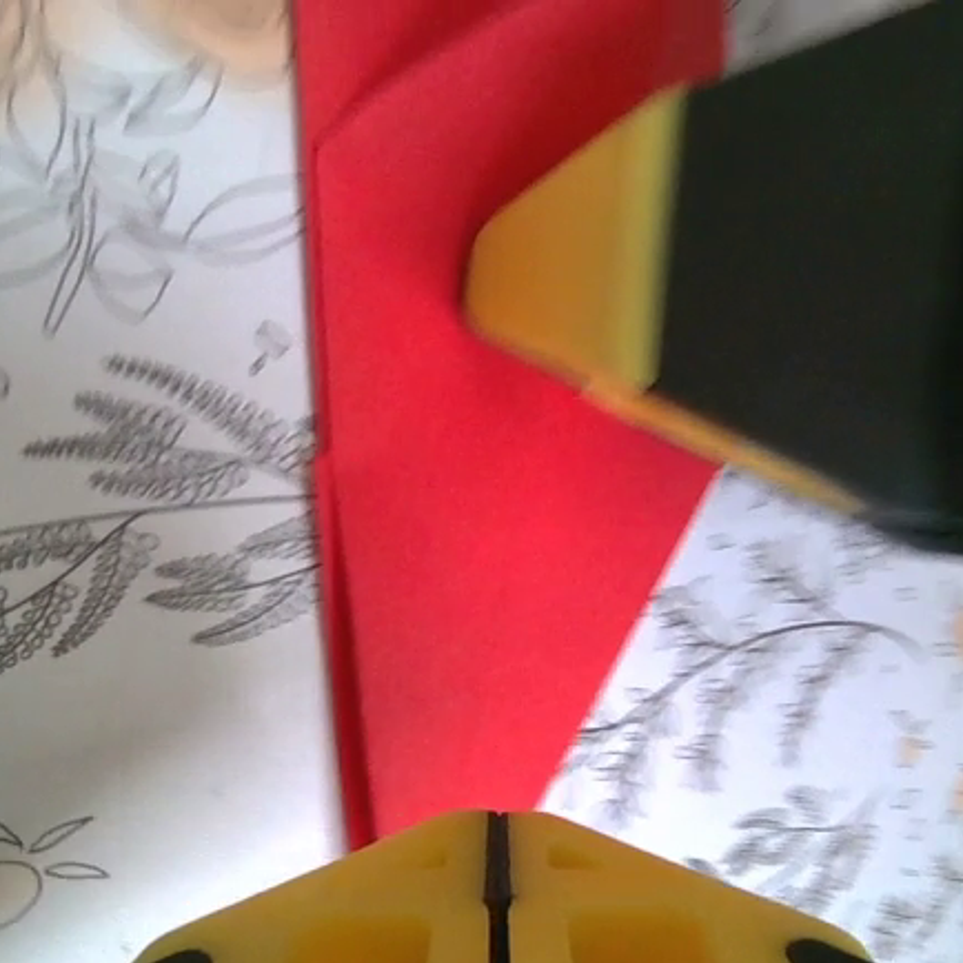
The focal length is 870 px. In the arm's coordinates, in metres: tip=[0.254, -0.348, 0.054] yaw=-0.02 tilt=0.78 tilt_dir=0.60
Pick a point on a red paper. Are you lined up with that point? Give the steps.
Red paper: pixel (502, 522)
Spot straight below the gripper: (333, 772)
Gap right in the picture ≈ 0.029 m
Gap up in the picture ≈ 0.035 m
Picture right, in the arm's axes = (cos(yaw), sin(yaw)) = (cos(-0.02), sin(-0.02)) = (1.000, -0.020)
Picture up, in the arm's axes = (-sin(yaw), cos(yaw)) = (0.020, 1.000)
Move = gap right · picture right + gap up · picture up = 0.029 · (1.000, -0.020) + 0.035 · (0.020, 1.000) = (0.030, 0.034) m
Goal = tip + move = (0.254, -0.348) + (0.030, 0.034) = (0.284, -0.314) m
Length of the move = √(0.030² + 0.034²) = 0.045 m
Lined up (within 0.02 m)? 0.045 ≥ 0.02, so no
